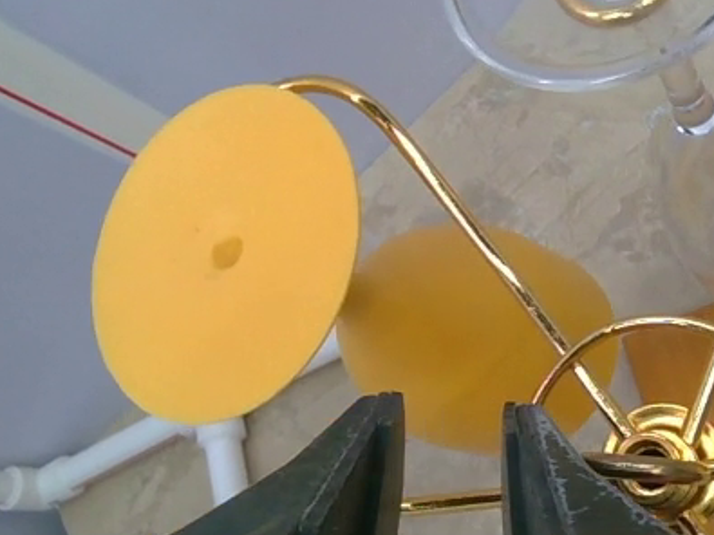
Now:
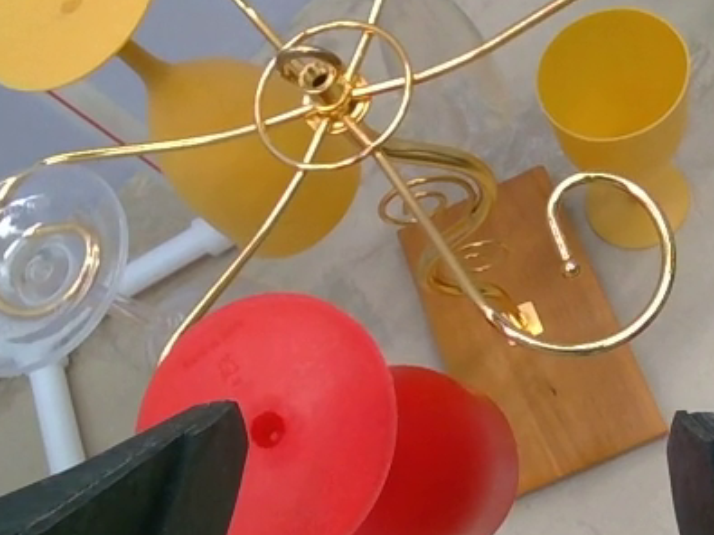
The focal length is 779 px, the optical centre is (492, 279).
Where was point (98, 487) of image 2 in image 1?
on the gripper
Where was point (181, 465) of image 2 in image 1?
on the gripper
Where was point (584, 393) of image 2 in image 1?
out of view
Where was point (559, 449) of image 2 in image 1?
out of view
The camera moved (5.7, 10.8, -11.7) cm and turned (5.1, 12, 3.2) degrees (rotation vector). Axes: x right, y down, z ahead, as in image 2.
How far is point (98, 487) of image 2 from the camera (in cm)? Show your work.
In image 1: it moves with the camera, so can't triangulate
Depth by eye ≈ 9.4 cm
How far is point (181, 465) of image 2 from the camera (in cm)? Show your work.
In image 1: it moves with the camera, so can't triangulate
Depth by eye ≈ 11.6 cm
